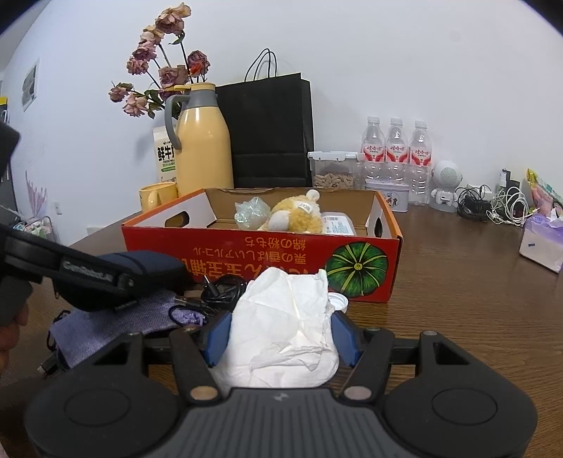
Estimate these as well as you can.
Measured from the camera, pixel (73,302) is 0.139 m away.
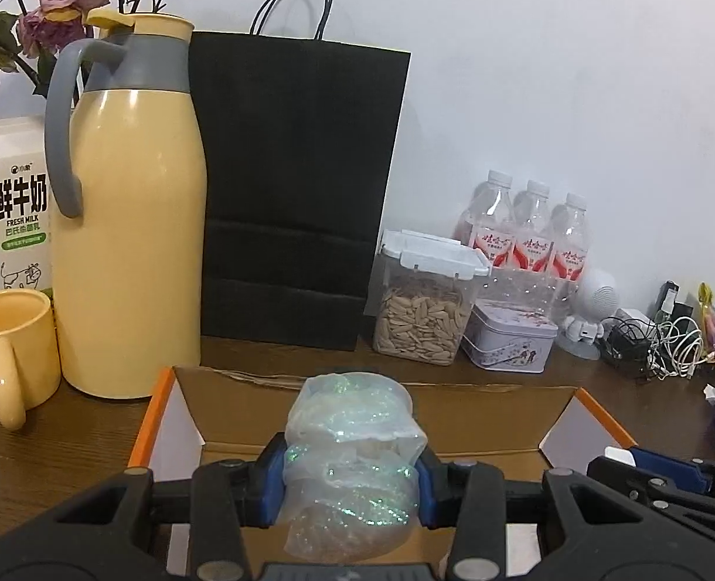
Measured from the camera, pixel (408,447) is 0.118 m away.
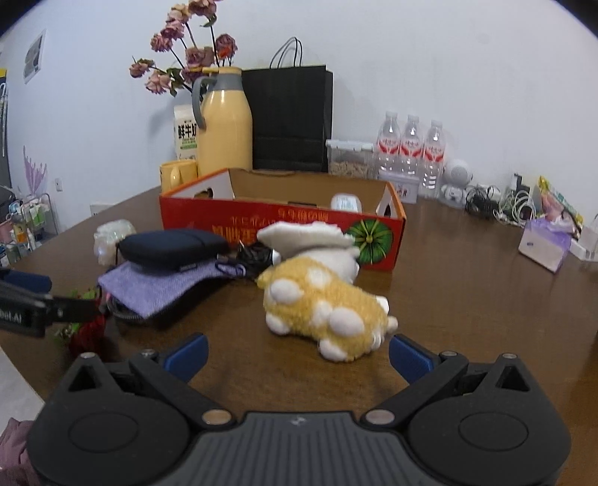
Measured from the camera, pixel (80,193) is 1.127 m away.
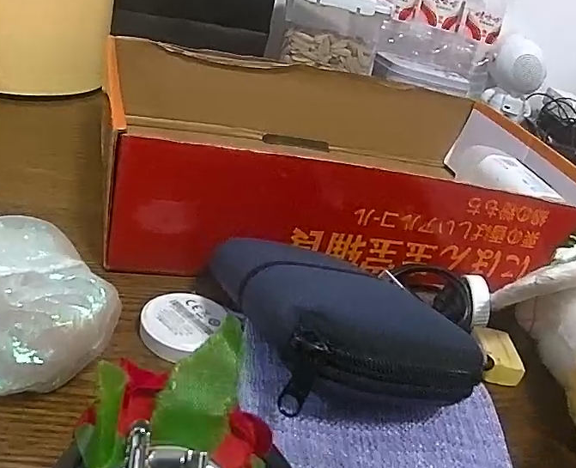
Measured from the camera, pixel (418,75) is 0.708 m away.
